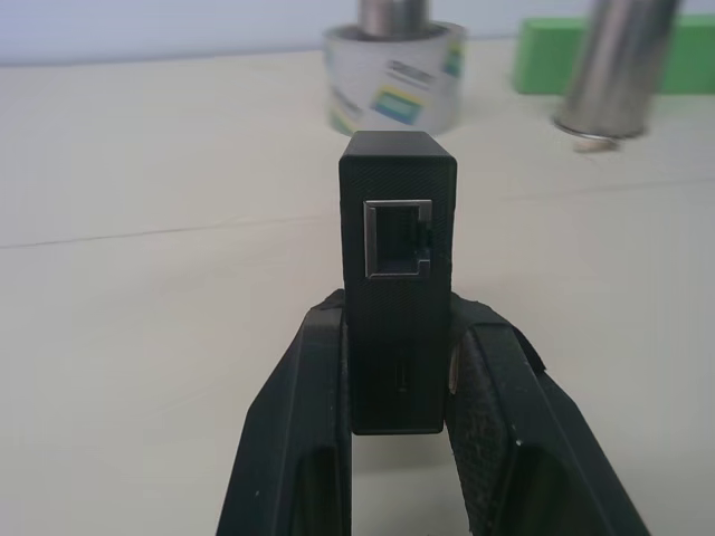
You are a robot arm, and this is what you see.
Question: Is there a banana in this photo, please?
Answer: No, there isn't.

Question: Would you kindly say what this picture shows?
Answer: It shows a gripper holding a dark block with a rectangular metal-edged port over a light-coloured surface, with a few blurred objects behind it.

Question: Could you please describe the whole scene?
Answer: Two dark gripper fingers are holding a small, dark rectangular block with a metal-rimmed socket in its face, above a pale surface. In the blurry background there is a roll-like object with a white label around a metal cylinder, another metallic cylinder, and a green block. A pale wall runs along the top of the view.

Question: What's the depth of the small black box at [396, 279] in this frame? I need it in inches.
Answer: 3.2 inches

